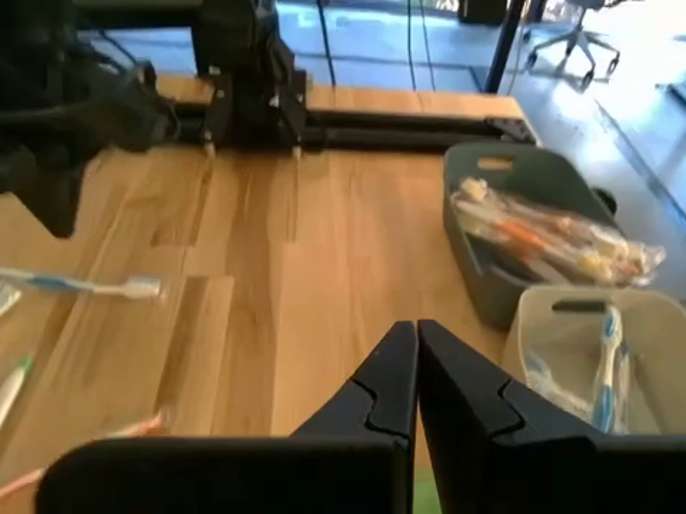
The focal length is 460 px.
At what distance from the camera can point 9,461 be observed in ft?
1.053

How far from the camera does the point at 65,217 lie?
1.188 feet

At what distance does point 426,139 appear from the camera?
62.8cm

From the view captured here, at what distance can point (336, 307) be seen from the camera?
0.430m

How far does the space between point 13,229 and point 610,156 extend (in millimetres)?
2539

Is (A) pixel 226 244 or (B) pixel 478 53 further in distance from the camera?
(B) pixel 478 53

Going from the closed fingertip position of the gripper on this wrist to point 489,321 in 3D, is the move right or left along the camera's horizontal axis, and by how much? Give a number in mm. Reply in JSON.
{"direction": "right", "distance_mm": 118}

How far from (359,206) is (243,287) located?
0.557 feet

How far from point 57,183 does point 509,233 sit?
377mm

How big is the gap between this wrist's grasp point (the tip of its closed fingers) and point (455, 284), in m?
0.362

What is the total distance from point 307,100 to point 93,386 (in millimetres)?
486

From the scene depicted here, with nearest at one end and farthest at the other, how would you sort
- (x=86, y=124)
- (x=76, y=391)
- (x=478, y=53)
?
(x=86, y=124) < (x=76, y=391) < (x=478, y=53)

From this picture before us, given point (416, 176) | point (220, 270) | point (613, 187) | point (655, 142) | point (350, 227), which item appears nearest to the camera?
point (220, 270)

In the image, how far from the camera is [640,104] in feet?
8.935

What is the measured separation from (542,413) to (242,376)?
341 millimetres

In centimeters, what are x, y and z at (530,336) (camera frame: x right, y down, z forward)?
(15.9, 6.7, 38.0)

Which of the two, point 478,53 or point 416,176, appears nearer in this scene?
point 416,176

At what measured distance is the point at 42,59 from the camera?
29.0 centimetres

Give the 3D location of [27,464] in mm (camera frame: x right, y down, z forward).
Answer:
(-209, 138, 320)

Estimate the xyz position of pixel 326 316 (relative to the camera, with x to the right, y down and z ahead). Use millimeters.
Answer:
(-14, 54, 422)

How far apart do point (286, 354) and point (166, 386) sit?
9.4cm

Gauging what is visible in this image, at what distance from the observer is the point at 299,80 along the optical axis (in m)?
0.673

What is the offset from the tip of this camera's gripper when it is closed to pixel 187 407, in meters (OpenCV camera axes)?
(-0.134, 0.095, 0.247)

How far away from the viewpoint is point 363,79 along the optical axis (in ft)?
8.585

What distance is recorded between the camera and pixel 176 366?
37.8cm

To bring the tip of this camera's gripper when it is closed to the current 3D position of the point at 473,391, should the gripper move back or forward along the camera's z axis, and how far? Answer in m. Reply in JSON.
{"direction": "back", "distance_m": 0.040}

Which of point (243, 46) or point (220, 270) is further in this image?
point (243, 46)
